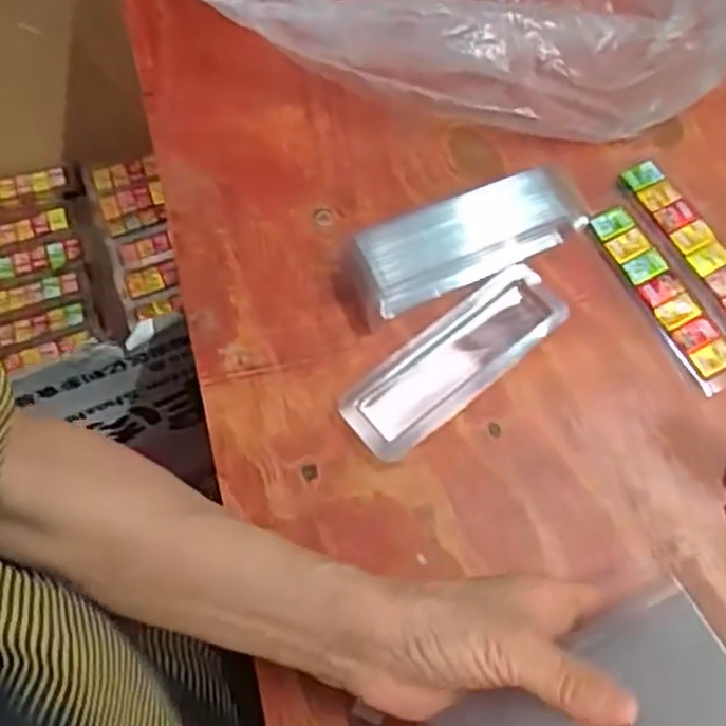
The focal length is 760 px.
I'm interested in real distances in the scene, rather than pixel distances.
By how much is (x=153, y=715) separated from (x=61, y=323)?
0.572 m

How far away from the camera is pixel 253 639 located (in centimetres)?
31.4

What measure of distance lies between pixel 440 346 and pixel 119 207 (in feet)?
1.755

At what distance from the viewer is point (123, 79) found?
2.580 feet

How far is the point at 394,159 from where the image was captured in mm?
485

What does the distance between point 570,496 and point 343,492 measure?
0.394 ft

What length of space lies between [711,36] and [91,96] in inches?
23.66

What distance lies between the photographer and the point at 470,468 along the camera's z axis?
40.3 cm

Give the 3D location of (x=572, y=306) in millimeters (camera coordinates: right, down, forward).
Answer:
(124, -33, 435)

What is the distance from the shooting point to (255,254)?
463 mm

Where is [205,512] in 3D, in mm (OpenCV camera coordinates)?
(-64, 62, 326)

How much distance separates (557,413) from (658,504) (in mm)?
73

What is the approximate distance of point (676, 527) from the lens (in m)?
0.384

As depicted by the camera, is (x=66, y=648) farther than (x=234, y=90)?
No

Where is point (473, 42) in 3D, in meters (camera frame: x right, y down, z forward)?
(0.067, -0.191, 0.446)

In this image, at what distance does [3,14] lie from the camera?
0.725 metres

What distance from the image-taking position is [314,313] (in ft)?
1.446

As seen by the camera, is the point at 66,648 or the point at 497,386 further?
the point at 497,386

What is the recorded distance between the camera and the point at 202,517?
1.055ft

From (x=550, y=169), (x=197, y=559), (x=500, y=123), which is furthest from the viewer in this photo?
(x=500, y=123)

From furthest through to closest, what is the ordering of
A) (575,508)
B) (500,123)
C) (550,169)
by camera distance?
1. (500,123)
2. (550,169)
3. (575,508)

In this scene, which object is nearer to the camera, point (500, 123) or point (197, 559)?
point (197, 559)

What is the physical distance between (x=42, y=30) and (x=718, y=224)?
0.625 metres
